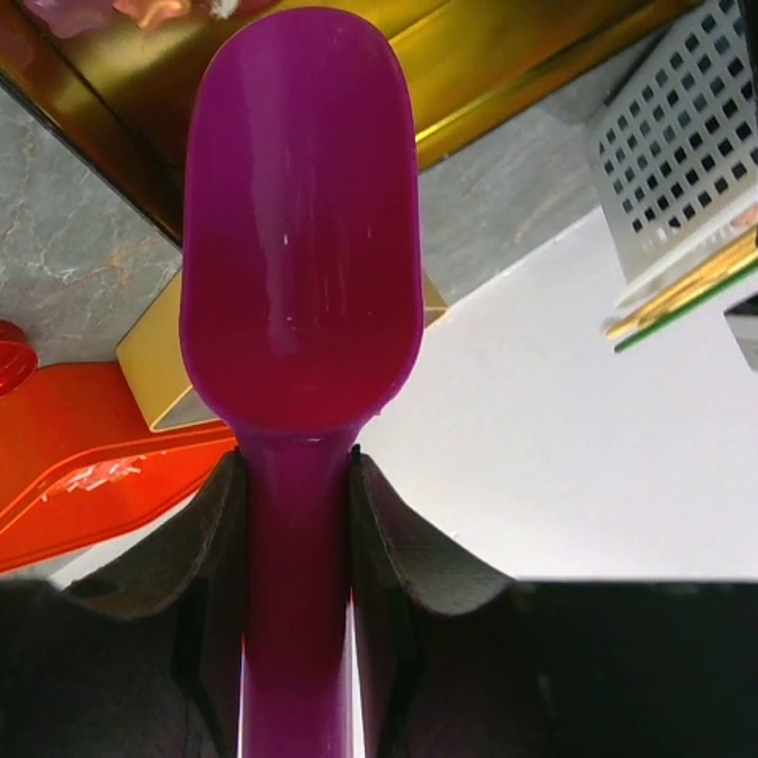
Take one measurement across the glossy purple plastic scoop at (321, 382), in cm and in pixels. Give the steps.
Actual size ≈ 4.0 cm
Opposite edges: (195, 382), (401, 382)
Size in pixels = 401 - 195 = 206 px
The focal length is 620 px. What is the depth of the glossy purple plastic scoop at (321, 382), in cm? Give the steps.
Distance = focal length × actual size / size in pixels = 620 × 4.0 / 206 = 12.0 cm
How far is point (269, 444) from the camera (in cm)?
12.0
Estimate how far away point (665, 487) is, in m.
0.538
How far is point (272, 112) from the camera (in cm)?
11.5
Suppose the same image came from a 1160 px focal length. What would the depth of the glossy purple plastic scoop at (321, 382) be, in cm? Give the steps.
Distance = focal length × actual size / size in pixels = 1160 × 4.0 / 206 = 22.5 cm
